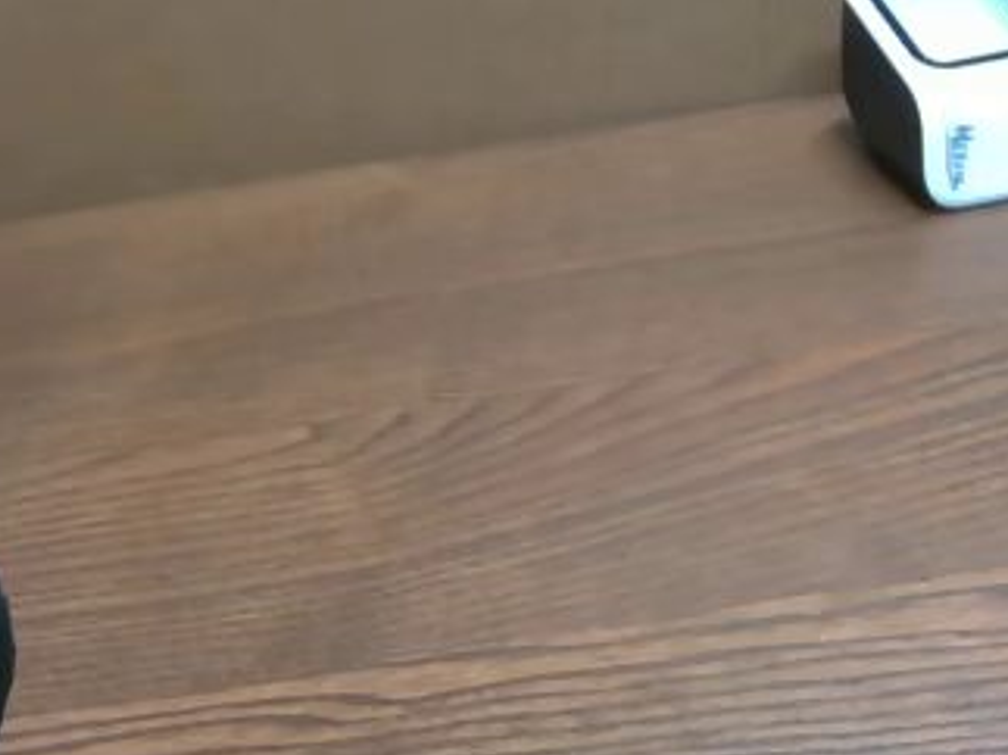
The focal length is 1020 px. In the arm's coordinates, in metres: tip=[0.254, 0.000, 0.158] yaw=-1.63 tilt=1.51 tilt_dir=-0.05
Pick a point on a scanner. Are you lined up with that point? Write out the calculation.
Scanner: pixel (968, 76)
Spot straight below the gripper: below the picture
Gap right in the picture ≈ 0.190 m
Gap up in the picture ≈ 0.375 m
Picture right, in the arm's axes = (cos(yaw), sin(yaw)) = (cos(-1.63), sin(-1.63)) = (-0.059, -0.998)
Picture up, in the arm's axes = (-sin(yaw), cos(yaw)) = (0.998, -0.059)
Move = gap right × picture right + gap up × picture up = 0.190 × (-0.059, -0.998) + 0.375 × (0.998, -0.059) = (0.363, -0.212) m
Target = tip + move = (0.254, 0.000) + (0.363, -0.212) = (0.617, -0.212) m
Length of the move = √(0.363² + (-0.212)²) = 0.420 m
Lined up (within 0.02 m)? 0.420 ≥ 0.02, so no
